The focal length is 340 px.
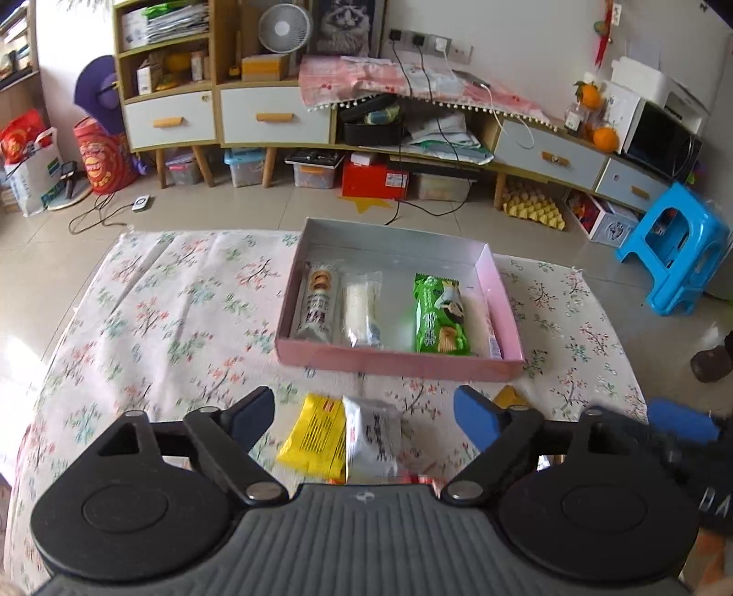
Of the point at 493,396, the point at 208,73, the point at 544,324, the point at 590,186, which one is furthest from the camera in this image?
the point at 590,186

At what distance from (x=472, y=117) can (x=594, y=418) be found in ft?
4.021

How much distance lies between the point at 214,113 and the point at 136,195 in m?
0.482

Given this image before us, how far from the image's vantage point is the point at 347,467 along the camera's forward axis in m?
0.232

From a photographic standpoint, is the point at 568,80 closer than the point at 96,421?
No

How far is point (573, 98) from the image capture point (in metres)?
0.962

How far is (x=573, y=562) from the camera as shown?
0.117ft

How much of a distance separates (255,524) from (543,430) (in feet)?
0.261

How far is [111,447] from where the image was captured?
6.8cm

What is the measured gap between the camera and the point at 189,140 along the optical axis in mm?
937

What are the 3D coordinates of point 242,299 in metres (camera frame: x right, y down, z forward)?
(-0.140, -0.014, 0.376)

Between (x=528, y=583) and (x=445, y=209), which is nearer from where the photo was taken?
(x=528, y=583)

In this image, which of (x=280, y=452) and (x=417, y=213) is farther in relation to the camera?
(x=417, y=213)

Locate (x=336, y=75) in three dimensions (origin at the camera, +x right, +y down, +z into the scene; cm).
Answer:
(-8.0, -69.6, 83.0)

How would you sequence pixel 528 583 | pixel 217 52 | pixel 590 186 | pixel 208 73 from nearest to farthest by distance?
pixel 528 583 → pixel 217 52 → pixel 208 73 → pixel 590 186

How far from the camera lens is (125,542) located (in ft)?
0.122

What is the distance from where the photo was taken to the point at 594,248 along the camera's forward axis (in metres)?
1.132

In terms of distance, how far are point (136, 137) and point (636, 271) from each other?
2012mm

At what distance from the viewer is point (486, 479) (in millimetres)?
63

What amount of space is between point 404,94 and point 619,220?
0.987 metres

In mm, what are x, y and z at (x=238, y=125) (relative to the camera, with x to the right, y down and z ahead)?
(-396, -588, 915)

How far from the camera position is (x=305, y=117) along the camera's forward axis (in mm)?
909

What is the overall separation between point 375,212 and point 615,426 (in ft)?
3.489
